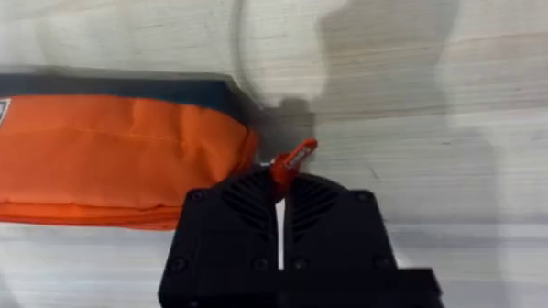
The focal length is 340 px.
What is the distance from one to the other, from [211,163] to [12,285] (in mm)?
340

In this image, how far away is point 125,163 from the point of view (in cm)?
19.1

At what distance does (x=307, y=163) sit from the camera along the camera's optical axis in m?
0.247

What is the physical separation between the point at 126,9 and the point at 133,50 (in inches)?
1.03

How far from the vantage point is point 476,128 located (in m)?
0.215

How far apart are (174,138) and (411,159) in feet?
0.523

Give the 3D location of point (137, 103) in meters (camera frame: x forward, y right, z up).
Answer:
(0.215, -0.087, 0.033)

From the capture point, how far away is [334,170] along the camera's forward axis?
0.246m

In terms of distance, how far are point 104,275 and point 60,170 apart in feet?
0.661

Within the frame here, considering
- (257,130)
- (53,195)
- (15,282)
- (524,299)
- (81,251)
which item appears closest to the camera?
(53,195)

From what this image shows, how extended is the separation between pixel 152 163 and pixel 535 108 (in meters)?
0.237

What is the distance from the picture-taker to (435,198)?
0.799 feet

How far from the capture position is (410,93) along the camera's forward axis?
8.34 inches

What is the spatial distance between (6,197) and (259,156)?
15.3 centimetres

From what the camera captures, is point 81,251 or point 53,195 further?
point 81,251

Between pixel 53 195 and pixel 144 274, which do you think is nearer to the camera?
pixel 53 195

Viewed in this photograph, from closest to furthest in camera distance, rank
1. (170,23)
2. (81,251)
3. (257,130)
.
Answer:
(170,23)
(257,130)
(81,251)

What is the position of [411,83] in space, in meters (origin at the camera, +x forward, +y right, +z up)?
(0.209, 0.086, 0.044)

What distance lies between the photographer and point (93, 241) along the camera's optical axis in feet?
1.067

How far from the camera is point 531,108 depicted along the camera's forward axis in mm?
204

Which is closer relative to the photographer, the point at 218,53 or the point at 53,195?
the point at 53,195

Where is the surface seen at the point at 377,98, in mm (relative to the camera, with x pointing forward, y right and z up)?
(216, 67, 36)

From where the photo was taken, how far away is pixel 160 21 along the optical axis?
0.707 ft
